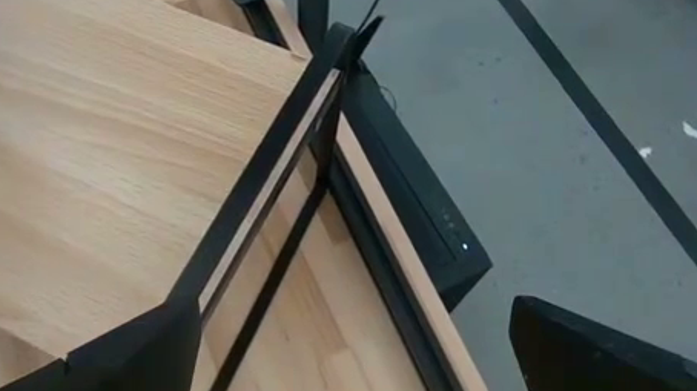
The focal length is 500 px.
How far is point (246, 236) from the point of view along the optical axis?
0.22 metres

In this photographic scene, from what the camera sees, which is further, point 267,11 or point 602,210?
point 602,210

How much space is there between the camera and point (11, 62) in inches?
10.69

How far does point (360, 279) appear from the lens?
0.38 m

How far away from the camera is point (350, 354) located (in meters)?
0.36

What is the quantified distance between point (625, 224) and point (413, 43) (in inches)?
31.26

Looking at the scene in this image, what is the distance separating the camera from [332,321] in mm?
368

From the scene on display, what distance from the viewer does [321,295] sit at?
1.233 ft

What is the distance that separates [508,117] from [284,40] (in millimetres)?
1156

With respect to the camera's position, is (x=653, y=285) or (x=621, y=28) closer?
(x=653, y=285)

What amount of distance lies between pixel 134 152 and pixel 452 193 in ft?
3.86

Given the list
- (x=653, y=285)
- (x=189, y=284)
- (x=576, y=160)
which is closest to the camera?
(x=189, y=284)

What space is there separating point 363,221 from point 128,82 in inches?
7.80

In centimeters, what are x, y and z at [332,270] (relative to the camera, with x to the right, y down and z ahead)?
(-1.3, 5.9, 38.5)

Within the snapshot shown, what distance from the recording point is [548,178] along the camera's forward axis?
1413mm

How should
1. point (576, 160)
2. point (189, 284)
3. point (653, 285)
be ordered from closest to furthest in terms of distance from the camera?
1. point (189, 284)
2. point (653, 285)
3. point (576, 160)

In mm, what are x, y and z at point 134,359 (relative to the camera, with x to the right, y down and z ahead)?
(-33, 25, 72)

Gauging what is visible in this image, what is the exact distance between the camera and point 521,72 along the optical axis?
5.149 feet

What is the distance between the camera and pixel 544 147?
4.774 feet

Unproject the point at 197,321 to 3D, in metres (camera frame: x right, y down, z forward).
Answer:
(-0.032, 0.027, 0.102)

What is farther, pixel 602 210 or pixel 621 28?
pixel 621 28

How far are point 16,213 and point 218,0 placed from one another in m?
0.33

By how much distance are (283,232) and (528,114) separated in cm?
127.2
